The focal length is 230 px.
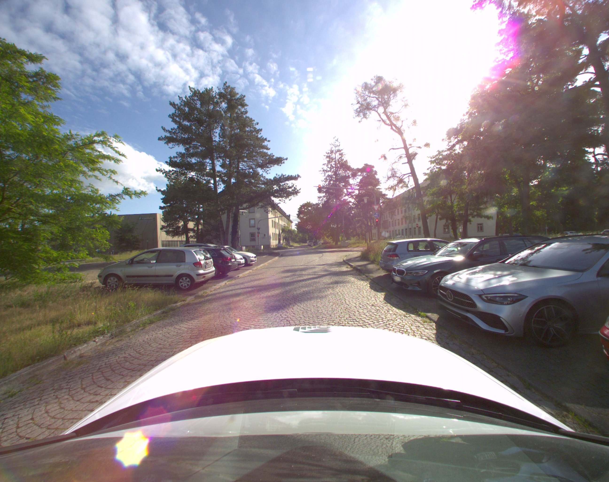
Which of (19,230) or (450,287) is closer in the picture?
(450,287)

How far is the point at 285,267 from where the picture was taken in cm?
1367

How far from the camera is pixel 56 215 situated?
26.0 feet

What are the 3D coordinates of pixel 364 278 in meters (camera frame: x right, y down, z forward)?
(2.26, 1.56, 9.25)

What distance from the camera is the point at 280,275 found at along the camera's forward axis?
1085cm

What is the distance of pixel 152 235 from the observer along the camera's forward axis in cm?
5768

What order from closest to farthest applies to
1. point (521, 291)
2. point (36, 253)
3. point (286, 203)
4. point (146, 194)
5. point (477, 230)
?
point (521, 291), point (36, 253), point (146, 194), point (286, 203), point (477, 230)

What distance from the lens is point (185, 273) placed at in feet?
25.9

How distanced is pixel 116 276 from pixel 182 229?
46.3 metres

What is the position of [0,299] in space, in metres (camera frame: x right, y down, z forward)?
(-8.22, 1.58, 6.08)

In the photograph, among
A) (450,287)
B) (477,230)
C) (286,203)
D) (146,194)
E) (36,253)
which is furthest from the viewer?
(477,230)

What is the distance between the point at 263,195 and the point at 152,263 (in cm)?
1910

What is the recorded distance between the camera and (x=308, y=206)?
65.8 m

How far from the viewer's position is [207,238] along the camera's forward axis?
5733cm

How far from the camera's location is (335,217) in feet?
167

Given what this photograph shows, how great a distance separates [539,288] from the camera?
3.20m

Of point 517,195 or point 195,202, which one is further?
point 195,202

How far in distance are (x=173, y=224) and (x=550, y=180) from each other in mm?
55675

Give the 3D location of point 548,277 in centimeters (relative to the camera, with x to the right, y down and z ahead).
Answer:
(353, 55, 334)

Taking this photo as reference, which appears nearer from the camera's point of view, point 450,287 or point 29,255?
point 450,287

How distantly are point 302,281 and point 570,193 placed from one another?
1019 centimetres

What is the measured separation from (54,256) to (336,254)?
2041 cm

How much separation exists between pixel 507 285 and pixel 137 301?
768cm
